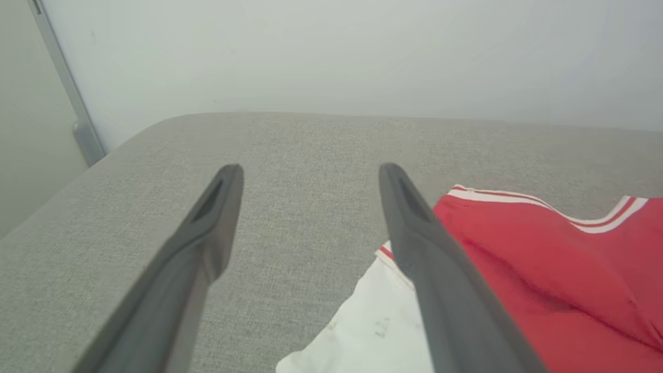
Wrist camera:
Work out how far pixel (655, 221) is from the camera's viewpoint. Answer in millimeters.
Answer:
about 252 mm
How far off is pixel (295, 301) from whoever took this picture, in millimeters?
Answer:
about 238 mm
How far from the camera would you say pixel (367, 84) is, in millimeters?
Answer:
about 629 mm
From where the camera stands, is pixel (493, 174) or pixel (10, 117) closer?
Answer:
pixel (493, 174)
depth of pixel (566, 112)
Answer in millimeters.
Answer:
about 603 mm
